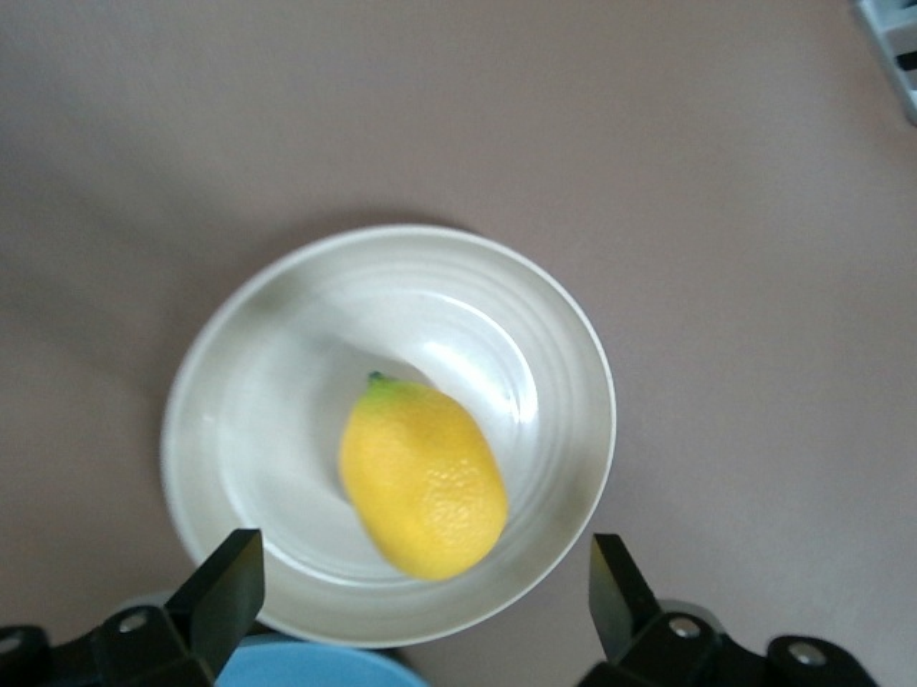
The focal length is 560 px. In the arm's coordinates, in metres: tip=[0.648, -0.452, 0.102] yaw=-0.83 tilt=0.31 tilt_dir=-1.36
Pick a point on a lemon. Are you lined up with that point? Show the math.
Lemon: at (421, 480)
Spot straight below the gripper: (402, 490)
Error right in the image ≈ 0.008 m
Error up in the image ≈ 0.002 m
Image right, in the arm's axes = (cos(yaw), sin(yaw)) = (cos(-0.83), sin(-0.83)) = (0.675, -0.738)
Image up, in the arm's axes = (-sin(yaw), cos(yaw)) = (0.738, 0.675)
Move = error right × image right + error up × image up = 0.008 × (0.675, -0.738) + 0.002 × (0.738, 0.675) = (0.007, -0.005) m
Goal = tip + move = (0.648, -0.452) + (0.007, -0.005) = (0.655, -0.457) m
Length of the move = √(0.007² + (-0.005)²) = 0.009 m
Lined up (within 0.02 m)? 0.009 < 0.02, so yes
